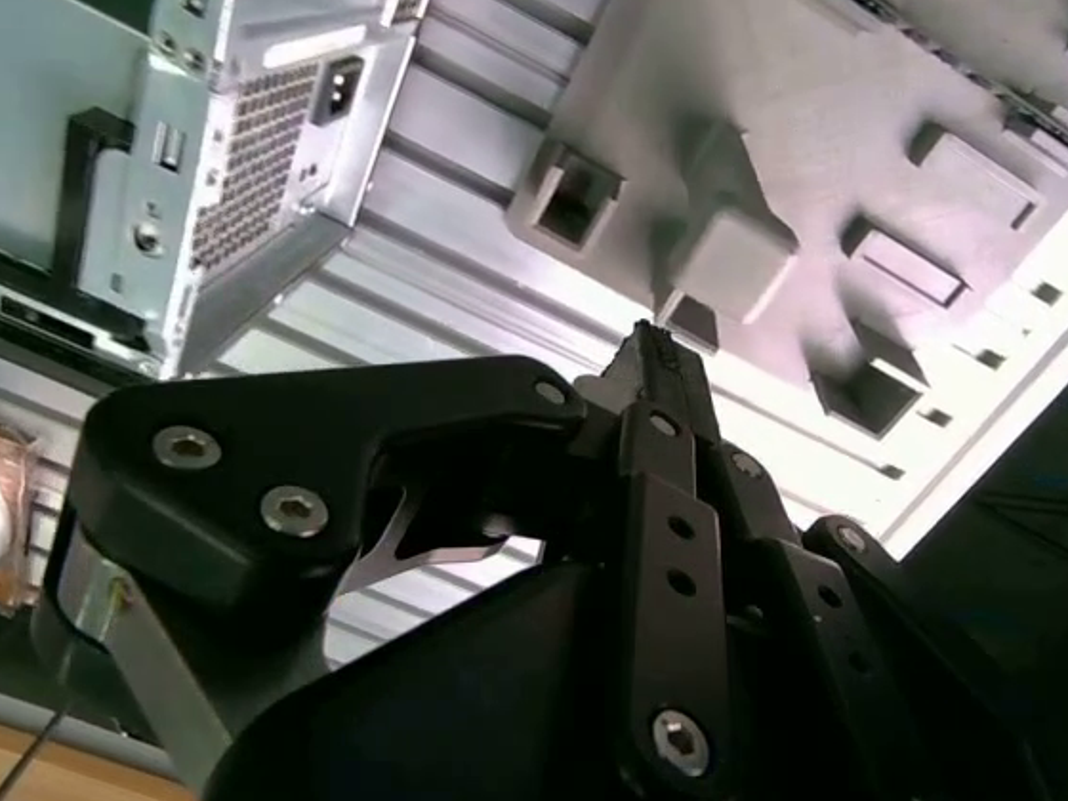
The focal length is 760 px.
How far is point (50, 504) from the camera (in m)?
0.47
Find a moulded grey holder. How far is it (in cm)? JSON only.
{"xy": [885, 386], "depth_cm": 36.6}
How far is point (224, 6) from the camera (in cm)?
16.3
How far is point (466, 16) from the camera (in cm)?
31.3
